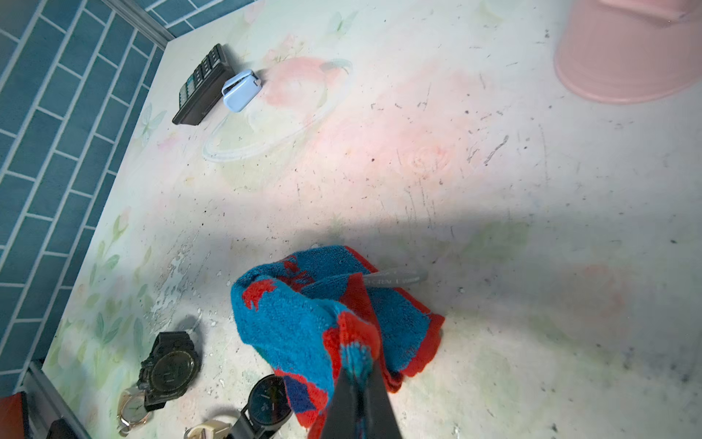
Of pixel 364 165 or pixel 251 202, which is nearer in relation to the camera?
pixel 364 165

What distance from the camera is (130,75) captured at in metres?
0.58

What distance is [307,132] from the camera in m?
0.31

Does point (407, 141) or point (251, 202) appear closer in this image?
point (407, 141)

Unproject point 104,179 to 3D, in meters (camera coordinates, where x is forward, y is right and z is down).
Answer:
(0.563, -0.571, -0.103)

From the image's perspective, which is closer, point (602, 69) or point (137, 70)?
point (602, 69)

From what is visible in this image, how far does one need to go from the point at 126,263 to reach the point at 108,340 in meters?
0.12

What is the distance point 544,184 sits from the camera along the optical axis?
0.612 feet

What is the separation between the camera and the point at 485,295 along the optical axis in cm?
18.5

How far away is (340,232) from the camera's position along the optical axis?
25.4 centimetres

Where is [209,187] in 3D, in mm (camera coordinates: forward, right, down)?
(376, -221, -58)

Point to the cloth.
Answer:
(304, 315)

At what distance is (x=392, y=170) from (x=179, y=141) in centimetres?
42.7

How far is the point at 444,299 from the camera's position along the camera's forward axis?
19.7 cm

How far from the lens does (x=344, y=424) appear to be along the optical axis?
0.06 metres

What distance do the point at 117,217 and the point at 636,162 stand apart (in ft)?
2.42

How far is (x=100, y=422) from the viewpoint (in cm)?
35.3

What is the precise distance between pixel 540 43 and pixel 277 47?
0.36m
